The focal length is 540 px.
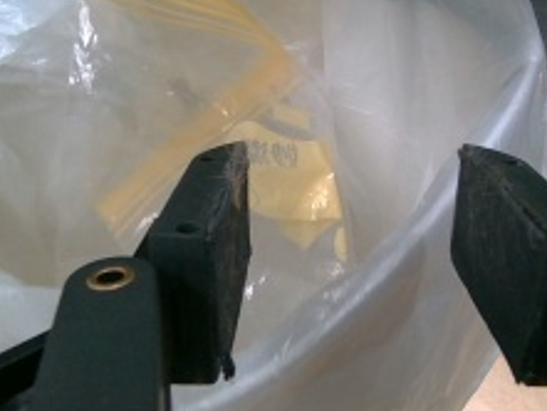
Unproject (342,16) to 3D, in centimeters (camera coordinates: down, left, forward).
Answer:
(-8.3, -3.0, 22.9)

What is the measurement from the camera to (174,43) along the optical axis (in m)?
0.233

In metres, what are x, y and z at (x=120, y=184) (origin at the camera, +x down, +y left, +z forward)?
(-0.010, 0.068, 0.244)

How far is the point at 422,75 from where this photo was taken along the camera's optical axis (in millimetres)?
221

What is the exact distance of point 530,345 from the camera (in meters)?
0.076

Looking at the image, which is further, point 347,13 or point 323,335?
point 347,13

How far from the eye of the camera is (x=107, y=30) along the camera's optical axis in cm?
21.9

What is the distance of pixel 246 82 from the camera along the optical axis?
9.88 inches

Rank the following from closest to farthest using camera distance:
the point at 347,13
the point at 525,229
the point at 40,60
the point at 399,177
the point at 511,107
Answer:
the point at 525,229
the point at 511,107
the point at 40,60
the point at 347,13
the point at 399,177

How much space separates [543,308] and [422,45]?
0.531ft

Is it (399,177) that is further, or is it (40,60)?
(399,177)

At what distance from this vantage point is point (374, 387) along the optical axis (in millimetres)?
128

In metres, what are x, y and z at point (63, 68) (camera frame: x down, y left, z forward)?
(-0.054, 0.082, 0.213)

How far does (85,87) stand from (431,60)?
14.2cm

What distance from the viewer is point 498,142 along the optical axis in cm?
12.2

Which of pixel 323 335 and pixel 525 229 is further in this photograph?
pixel 323 335

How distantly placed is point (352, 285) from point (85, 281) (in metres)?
0.055

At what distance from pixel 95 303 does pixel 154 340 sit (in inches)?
0.42

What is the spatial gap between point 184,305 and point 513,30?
134mm

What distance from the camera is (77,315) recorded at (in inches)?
2.56

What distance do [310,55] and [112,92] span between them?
0.299 feet

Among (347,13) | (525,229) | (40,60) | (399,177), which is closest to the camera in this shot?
(525,229)

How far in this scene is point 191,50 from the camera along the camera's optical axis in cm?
23.8
